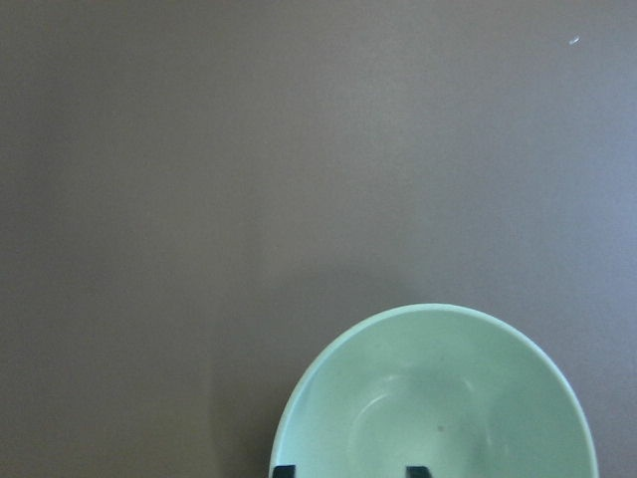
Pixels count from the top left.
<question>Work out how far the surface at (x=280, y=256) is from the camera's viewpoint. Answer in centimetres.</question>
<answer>Roughly 23.8 cm.</answer>
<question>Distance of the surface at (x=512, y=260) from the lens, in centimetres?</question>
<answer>Roughly 26.2 cm.</answer>
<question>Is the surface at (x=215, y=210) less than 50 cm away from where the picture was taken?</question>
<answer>Yes.</answer>
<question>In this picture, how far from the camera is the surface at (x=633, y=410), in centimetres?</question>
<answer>Roughly 25.5 cm.</answer>
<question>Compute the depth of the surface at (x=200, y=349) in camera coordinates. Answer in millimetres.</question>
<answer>Roughly 221 mm.</answer>
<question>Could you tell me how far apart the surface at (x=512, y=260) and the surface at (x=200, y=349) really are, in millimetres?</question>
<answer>Roughly 175 mm.</answer>
